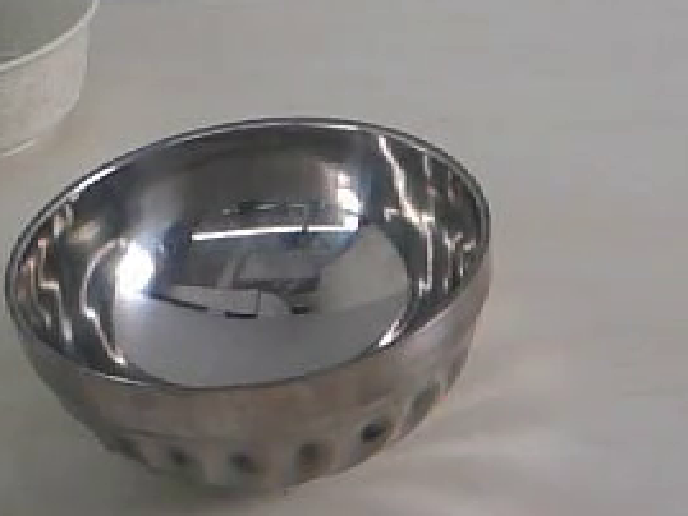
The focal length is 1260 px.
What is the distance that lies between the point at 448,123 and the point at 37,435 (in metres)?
0.23

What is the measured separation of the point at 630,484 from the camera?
352 mm

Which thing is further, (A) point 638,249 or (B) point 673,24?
(B) point 673,24

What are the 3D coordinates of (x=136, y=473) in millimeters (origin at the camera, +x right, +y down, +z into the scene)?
(-62, 65, 378)

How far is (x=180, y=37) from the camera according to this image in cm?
63.8

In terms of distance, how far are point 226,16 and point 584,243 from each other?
274mm

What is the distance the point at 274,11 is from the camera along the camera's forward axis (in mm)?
653

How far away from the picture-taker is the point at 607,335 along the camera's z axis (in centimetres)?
40.8

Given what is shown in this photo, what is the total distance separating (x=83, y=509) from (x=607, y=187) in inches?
9.21

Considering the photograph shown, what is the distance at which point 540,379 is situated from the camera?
39.3cm

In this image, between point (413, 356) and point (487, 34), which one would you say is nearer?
point (413, 356)

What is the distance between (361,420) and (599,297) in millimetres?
140

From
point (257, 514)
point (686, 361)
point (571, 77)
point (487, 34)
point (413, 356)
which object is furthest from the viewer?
point (487, 34)

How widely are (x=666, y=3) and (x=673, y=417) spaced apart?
11.89 inches

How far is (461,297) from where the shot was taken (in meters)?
0.32

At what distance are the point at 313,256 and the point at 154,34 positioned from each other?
0.30 m

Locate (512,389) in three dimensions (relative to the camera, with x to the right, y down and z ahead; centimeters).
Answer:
(5.3, 4.1, 39.1)

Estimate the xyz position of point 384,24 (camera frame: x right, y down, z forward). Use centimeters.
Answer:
(2.0, -11.5, 62.8)

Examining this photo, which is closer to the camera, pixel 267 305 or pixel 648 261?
pixel 267 305

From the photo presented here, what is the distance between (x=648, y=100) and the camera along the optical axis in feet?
1.75

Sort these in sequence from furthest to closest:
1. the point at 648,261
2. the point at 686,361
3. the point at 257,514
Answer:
the point at 648,261 → the point at 686,361 → the point at 257,514

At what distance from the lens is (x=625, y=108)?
53.3 centimetres

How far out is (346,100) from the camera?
565 mm
